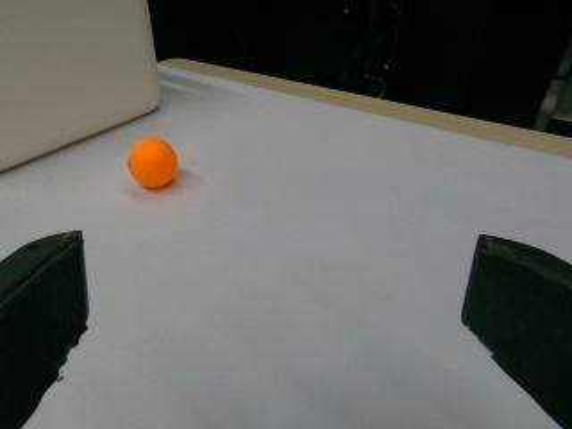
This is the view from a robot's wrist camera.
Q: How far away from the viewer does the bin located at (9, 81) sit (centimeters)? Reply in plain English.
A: It's 34.0 centimeters away.
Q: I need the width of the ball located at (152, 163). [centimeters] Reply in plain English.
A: 3.8 centimeters, roughly.
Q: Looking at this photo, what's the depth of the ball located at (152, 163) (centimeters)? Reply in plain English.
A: Close to 30.6 centimeters.
